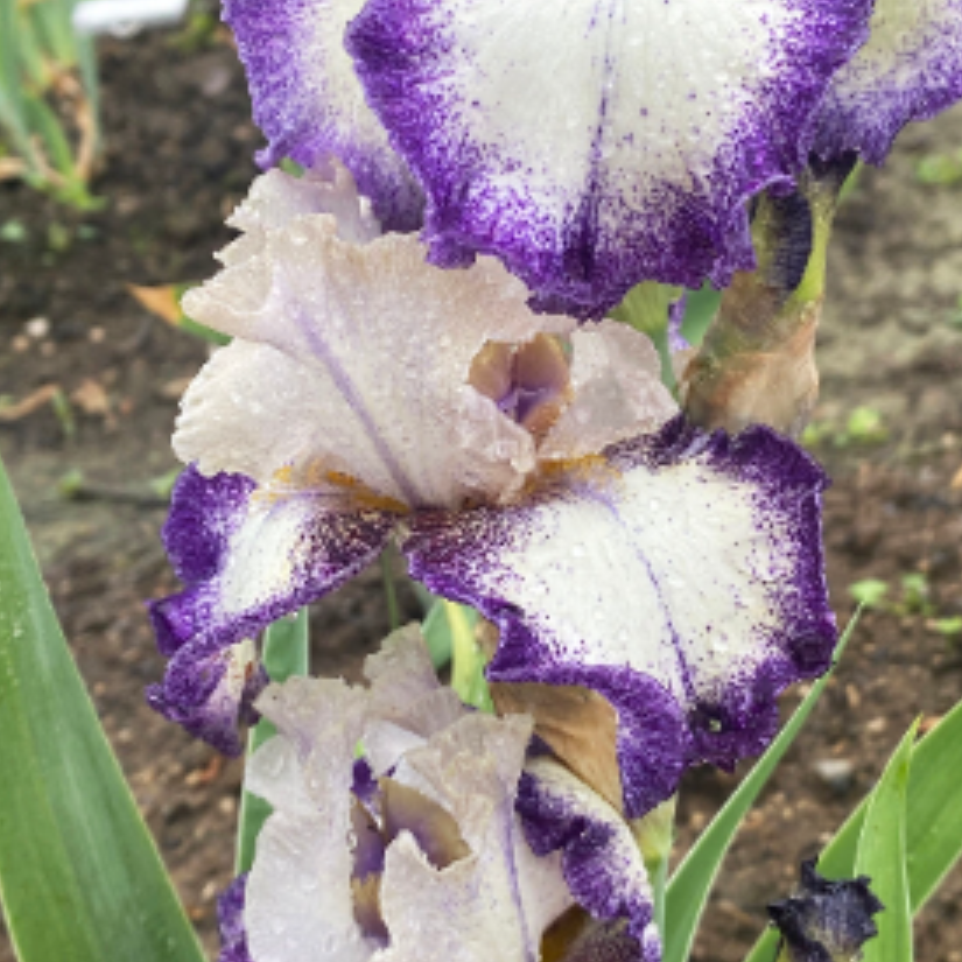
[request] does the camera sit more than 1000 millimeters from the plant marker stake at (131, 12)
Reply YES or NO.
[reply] YES
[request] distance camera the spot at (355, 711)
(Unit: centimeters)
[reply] 49.6 centimeters
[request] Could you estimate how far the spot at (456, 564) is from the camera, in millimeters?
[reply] 440 millimeters
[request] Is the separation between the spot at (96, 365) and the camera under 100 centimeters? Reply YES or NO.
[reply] NO
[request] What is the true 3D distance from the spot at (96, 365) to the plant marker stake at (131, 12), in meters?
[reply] 0.225 meters
